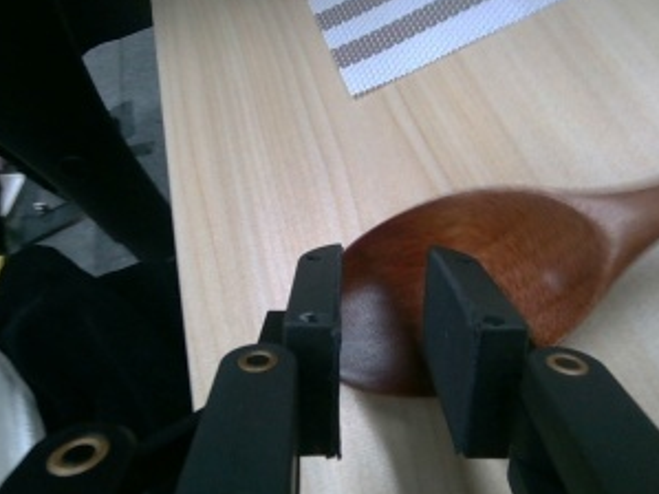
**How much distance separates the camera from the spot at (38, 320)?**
238 mm or so.

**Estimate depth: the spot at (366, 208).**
Somewhere near 137 mm.

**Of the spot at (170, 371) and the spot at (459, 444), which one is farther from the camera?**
I'd go with the spot at (170, 371).

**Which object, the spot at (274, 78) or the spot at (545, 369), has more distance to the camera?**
The spot at (274, 78) is further away.

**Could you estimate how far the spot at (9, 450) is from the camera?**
Depth: 187 mm.

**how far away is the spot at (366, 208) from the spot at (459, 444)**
roughly 76 mm

